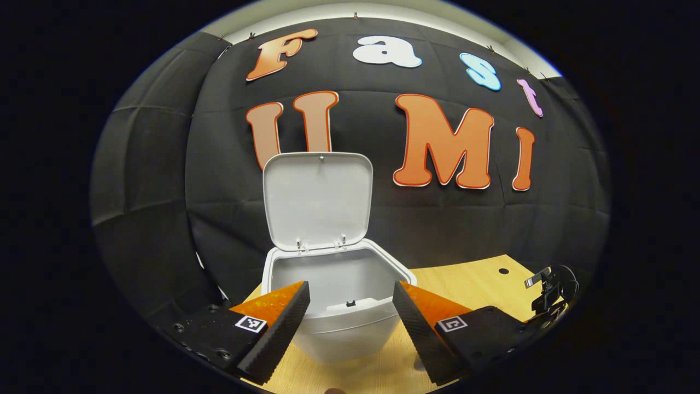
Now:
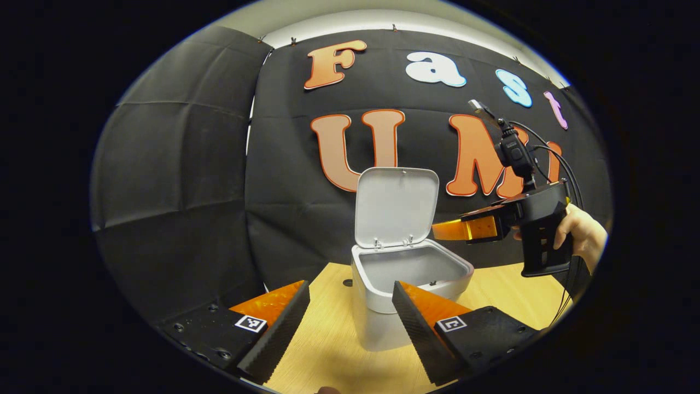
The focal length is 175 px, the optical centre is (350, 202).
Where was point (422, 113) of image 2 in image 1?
[365, 94]
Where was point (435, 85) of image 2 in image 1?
[384, 66]
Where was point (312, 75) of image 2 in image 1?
[256, 66]
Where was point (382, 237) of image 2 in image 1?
[306, 237]
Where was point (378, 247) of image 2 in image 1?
[301, 249]
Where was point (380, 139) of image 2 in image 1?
[312, 125]
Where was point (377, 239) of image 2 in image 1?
[299, 241]
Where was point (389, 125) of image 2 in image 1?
[320, 108]
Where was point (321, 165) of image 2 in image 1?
[256, 158]
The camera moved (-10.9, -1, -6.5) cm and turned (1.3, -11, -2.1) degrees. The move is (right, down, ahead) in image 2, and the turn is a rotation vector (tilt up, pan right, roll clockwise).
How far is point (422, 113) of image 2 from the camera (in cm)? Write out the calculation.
In image 1: (365, 94)
Lens distortion: too large to triangulate
Depth: about 49.7 cm
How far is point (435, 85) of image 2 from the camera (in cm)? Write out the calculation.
In image 1: (384, 66)
Lens distortion: too large to triangulate
Depth: about 45.6 cm
